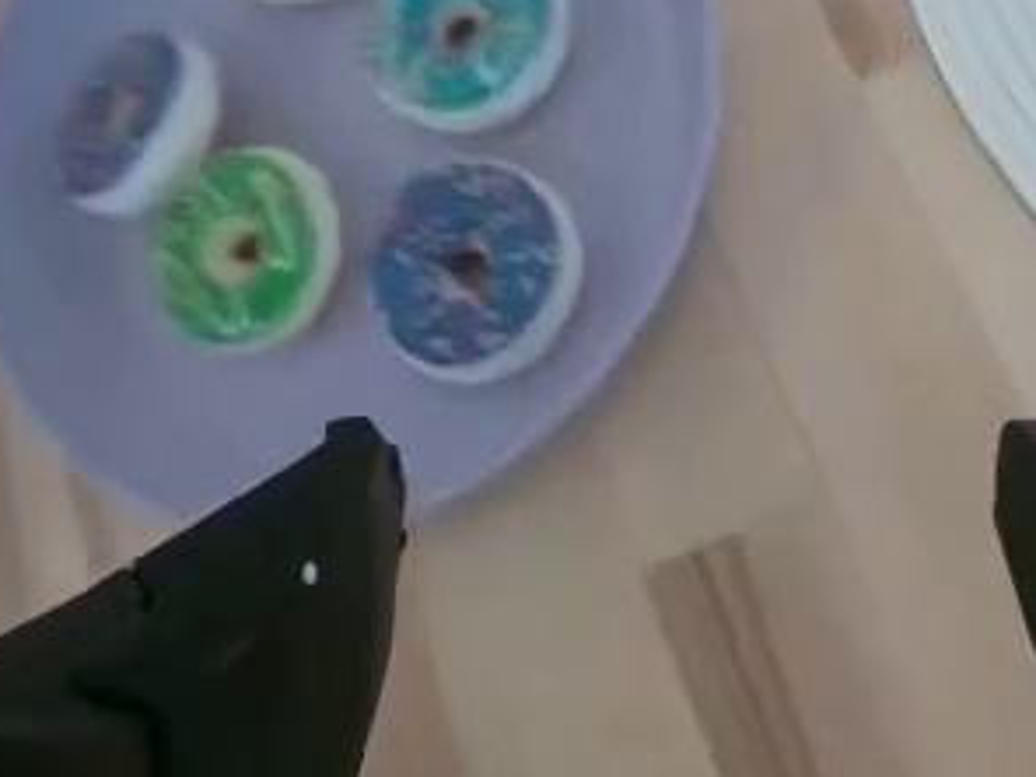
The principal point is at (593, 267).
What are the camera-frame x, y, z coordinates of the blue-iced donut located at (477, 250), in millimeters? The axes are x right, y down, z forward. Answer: (-26, -3, 249)
